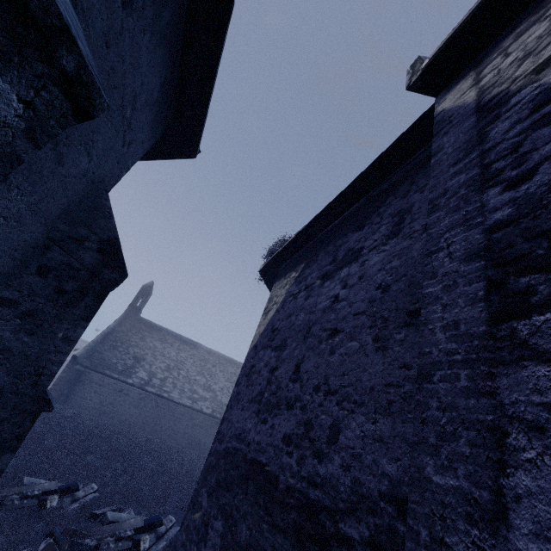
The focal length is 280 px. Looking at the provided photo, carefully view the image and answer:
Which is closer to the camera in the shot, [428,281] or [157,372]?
[428,281]

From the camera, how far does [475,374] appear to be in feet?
4.71

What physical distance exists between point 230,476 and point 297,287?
385 cm

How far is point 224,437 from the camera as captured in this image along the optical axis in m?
5.91

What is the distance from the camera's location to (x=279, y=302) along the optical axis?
7.17 m

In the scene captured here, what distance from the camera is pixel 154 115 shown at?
15.6 ft

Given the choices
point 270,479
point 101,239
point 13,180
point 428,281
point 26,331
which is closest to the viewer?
point 428,281

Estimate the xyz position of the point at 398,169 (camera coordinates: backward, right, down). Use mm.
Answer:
(-4902, 2183, -1892)

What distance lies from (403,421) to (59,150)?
4.49 meters

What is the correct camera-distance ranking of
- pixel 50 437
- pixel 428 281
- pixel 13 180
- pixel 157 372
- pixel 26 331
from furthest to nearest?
pixel 157 372, pixel 50 437, pixel 26 331, pixel 13 180, pixel 428 281

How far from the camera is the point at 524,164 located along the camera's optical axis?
180 cm

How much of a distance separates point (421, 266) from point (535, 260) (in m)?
1.80

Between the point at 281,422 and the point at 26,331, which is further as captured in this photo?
the point at 281,422

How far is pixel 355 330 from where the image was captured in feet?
12.2

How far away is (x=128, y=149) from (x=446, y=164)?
4555mm

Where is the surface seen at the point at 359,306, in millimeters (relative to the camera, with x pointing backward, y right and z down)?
(-3885, 1184, 443)

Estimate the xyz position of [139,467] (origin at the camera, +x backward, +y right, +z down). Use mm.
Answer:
(-10500, -5168, 7334)

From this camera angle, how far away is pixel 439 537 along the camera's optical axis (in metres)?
1.23

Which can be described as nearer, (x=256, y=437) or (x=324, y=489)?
(x=324, y=489)

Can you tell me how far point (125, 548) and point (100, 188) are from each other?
6.05 m

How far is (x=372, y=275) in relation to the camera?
3.97 meters

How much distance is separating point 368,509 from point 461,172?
3.00 metres

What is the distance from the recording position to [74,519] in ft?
18.1
